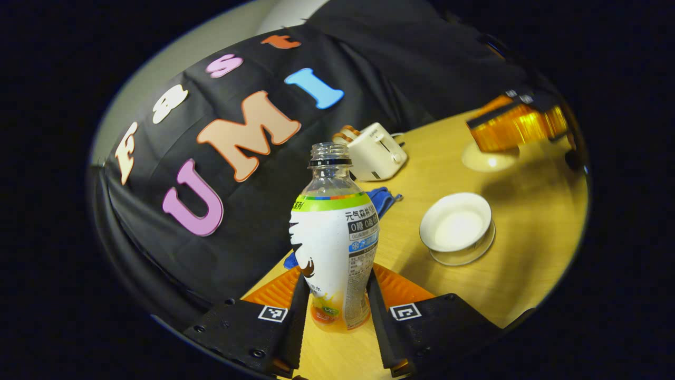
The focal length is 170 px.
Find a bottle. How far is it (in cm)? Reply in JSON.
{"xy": [334, 230], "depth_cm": 8.0}
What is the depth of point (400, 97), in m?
0.79
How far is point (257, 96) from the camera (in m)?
0.57
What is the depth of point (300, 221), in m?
0.09
